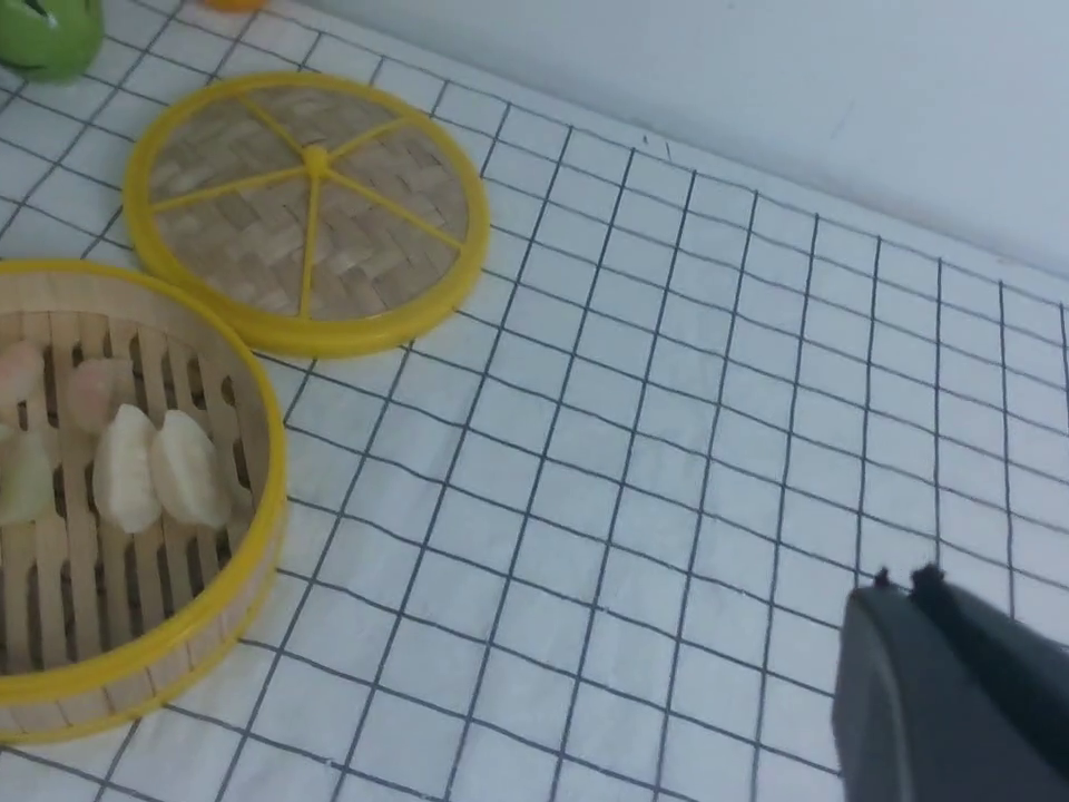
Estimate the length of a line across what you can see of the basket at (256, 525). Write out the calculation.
True size ≈ 22.9 cm
Edges: (31, 260), (31, 743)
Apparent size = 743 - 260 = 483 px
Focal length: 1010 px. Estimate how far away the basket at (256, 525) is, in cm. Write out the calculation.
Distance = focal length × true size / apparent size = 1010 × 22.9 / 483 = 47.9 cm
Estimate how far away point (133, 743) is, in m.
0.448
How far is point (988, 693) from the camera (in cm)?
8.8
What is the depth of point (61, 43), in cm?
61.5
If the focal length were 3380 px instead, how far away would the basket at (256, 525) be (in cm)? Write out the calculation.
Distance = focal length × true size / apparent size = 3380 × 22.9 / 483 = 160.3 cm
